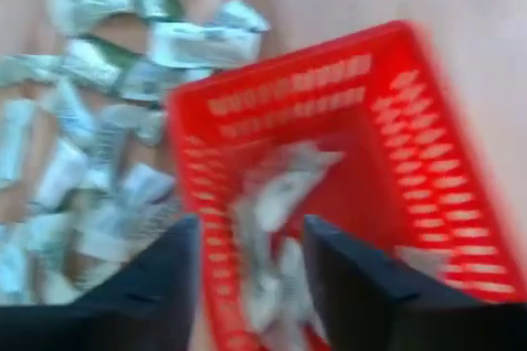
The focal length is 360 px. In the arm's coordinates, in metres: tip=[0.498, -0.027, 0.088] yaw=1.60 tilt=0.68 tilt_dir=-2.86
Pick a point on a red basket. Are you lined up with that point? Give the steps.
Red basket: at (349, 89)
Spot straight below the gripper: (271, 247)
Offset right in the image ~ 0.043 m
Offset up in the image ~ 0.077 m
Image right, in the arm's axes = (cos(yaw), sin(yaw)) = (cos(1.60), sin(1.60)) = (-0.029, 1.000)
Image up, in the arm's axes = (-sin(yaw), cos(yaw)) = (-1.000, -0.029)
Move = offset right * image right + offset up * image up = 0.043 * (-0.029, 1.000) + 0.077 * (-1.000, -0.029) = (-0.078, 0.041) m
Goal = tip + move = (0.498, -0.027) + (-0.078, 0.041) = (0.420, 0.014) m
Distance to move = sqrt((-0.078)**2 + 0.041**2) = 0.088 m
Lined up (within 0.02 m)? 0.088 >= 0.02, so no
